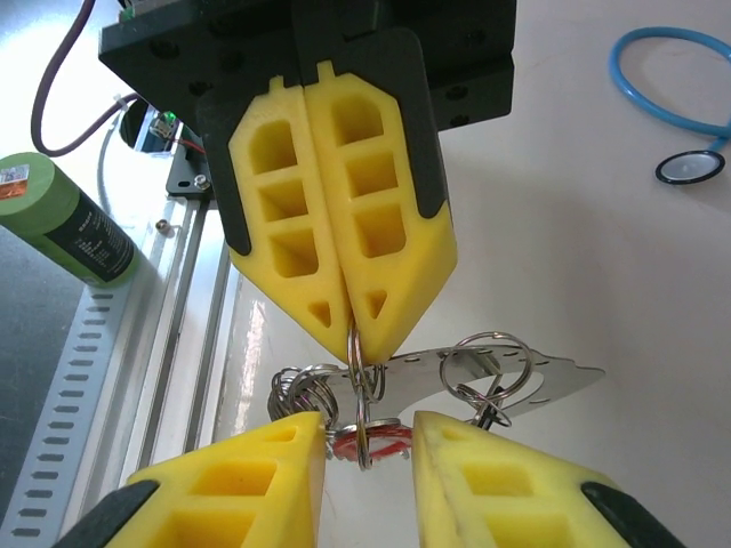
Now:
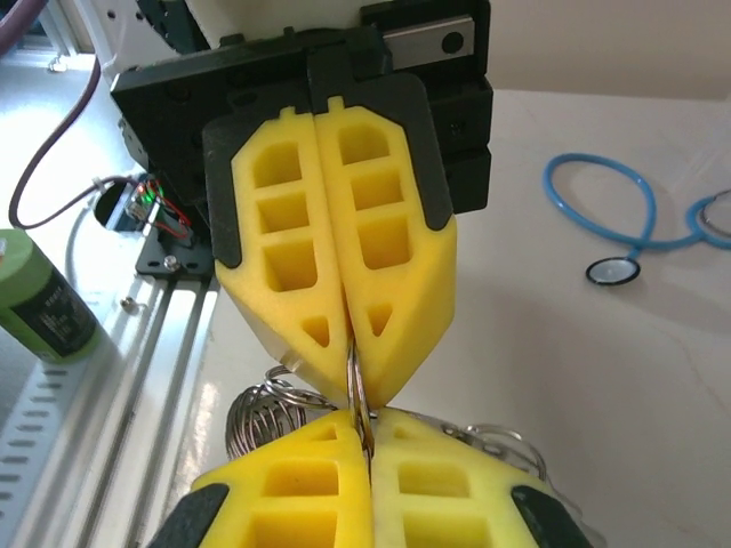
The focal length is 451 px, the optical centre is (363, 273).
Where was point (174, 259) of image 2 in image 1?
[203, 178]
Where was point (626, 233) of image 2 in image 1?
[708, 121]
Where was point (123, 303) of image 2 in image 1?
[158, 225]
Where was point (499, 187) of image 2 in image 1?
[556, 76]
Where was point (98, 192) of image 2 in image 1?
[122, 111]
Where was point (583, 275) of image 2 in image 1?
[652, 174]
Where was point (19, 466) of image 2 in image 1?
[82, 383]
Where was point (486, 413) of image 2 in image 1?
[535, 331]
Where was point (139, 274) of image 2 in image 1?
[171, 195]
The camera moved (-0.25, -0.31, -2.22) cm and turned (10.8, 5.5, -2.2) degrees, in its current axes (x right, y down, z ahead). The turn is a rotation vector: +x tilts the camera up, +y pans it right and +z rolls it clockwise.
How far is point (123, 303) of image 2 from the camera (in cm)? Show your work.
Same point in image 1: (158, 225)
Lens distortion: small
With the camera's turn undone = (158, 225) rotated by (-10.8, -5.5, 2.2) degrees = (105, 301)
Parallax in x = 105 - 123 = -18 px
Pixels from centre = 105 - 363 = -258 px
Depth = (focal length · move right - pixels from centre · move ahead) / parallax = (451 · (-0.25) - (-258) · (-2.22)) / (-18) = (-112.75 - 572.76) / (-18) = -685.51 / (-18) = 38.1 cm
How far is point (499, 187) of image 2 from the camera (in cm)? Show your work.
Same point in image 1: (556, 76)
Lens distortion: small
With the camera's turn undone = (556, 76) rotated by (-10.8, -5.5, 2.2) degrees = (502, 181)
Parallax in y = 181 - 187 = -6 px, too small to triangulate
Depth by eye ≈ 50.2 cm
